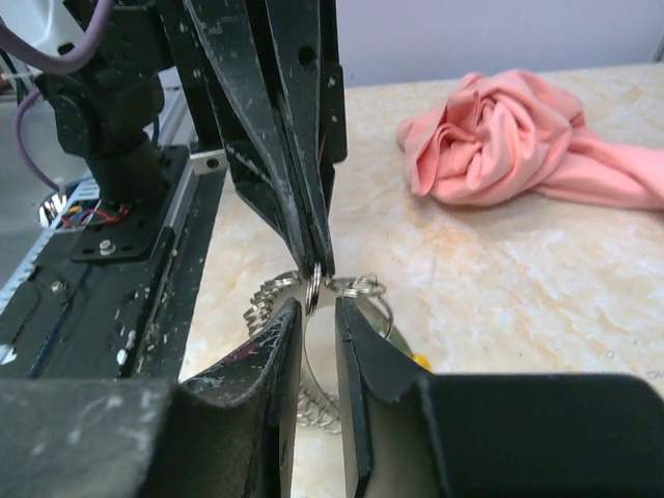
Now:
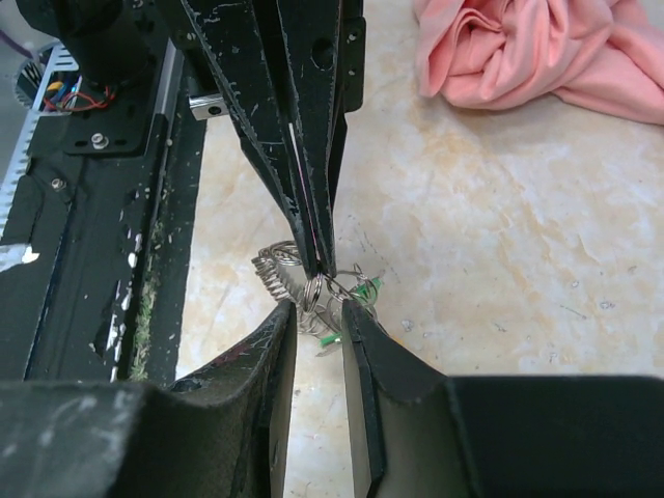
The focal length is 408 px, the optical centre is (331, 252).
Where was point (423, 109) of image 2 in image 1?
[417, 210]
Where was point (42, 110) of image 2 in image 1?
[57, 228]
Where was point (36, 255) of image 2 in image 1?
[14, 356]
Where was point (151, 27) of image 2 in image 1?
[169, 163]
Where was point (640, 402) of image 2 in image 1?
on the gripper
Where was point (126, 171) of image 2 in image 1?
[128, 275]
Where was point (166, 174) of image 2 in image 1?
[168, 280]
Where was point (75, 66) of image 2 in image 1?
[96, 194]
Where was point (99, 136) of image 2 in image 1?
[107, 242]
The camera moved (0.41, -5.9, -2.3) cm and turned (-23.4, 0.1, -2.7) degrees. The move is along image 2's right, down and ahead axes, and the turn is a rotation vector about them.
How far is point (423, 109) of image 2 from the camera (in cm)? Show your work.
In image 1: (417, 210)
Lens distortion: small
Without the rotation = (417, 210) rotated by (23.4, -0.1, 2.7) degrees = (435, 28)
Disparity in y = 28 - 109 = -81 px
Pixels from centre = 28 - 252 = -224 px
Depth = (focal length · move down - pixels from centre · move ahead) / disparity = (408 · (-5.9) - (-224) · (-2.3)) / (-81) = (-2407.2 - 515.2) / (-81) = -2922.4 / (-81) = 36.1 cm
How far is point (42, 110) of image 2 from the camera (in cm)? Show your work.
In image 1: (57, 228)
Lens distortion: small
Without the rotation = (57, 228) rotated by (23.4, -0.1, 2.7) degrees = (27, 31)
Disparity in y = 31 - 110 = -79 px
Pixels from centre = 31 - 252 = -221 px
Depth = (focal length · move down - pixels from centre · move ahead) / disparity = (408 · (-5.9) - (-221) · (-2.3)) / (-79) = (-2407.2 - 508.3) / (-79) = -2915.5 / (-79) = 36.9 cm
